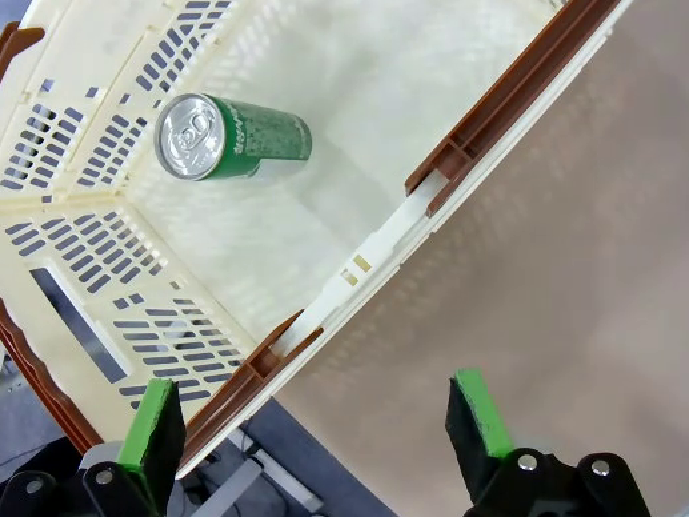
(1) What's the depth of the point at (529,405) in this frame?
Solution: ~0.358 m
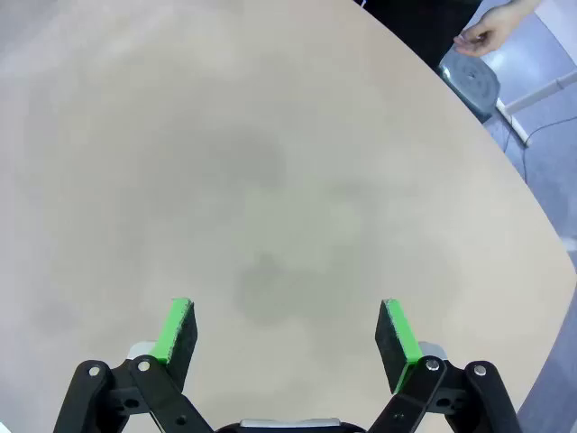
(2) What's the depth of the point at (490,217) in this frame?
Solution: ~0.317 m
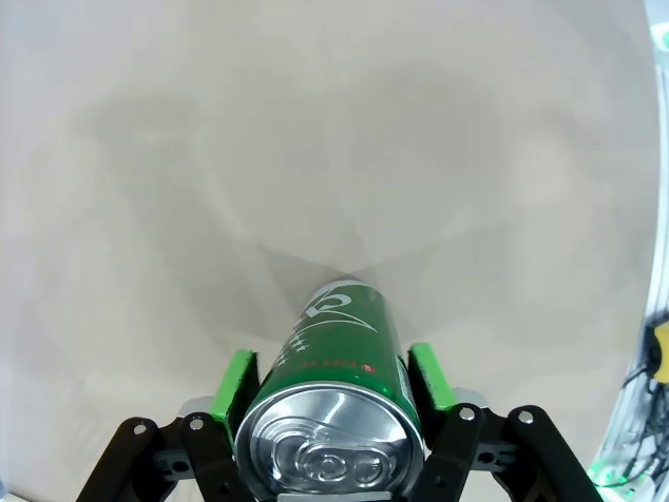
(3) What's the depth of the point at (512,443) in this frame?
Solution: ~0.088 m
